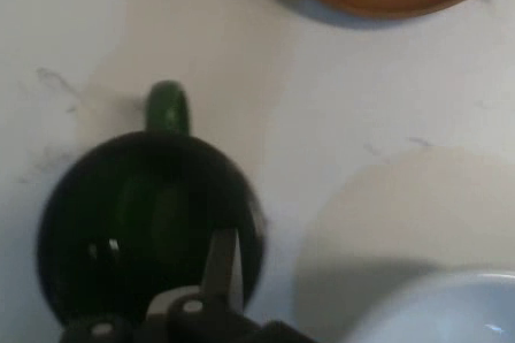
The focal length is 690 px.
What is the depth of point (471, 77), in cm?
35.1
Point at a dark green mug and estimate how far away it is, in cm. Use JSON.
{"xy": [132, 214], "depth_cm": 30.8}
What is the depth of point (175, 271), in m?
0.310
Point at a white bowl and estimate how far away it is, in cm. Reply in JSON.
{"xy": [462, 311], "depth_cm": 33.0}
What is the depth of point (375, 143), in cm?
35.0
